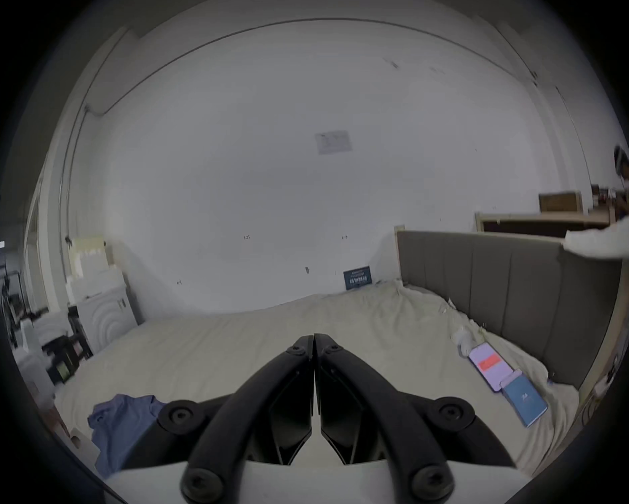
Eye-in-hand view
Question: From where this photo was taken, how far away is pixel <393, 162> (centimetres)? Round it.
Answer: approx. 112 cm

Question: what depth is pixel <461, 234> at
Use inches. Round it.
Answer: approx. 20 in

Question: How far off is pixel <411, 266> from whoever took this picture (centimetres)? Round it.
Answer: approx. 93 cm

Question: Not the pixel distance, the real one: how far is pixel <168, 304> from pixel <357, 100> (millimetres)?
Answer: approx. 2114 mm

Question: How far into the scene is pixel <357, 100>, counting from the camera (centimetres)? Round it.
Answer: approx. 106 cm

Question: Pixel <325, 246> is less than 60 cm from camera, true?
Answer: no

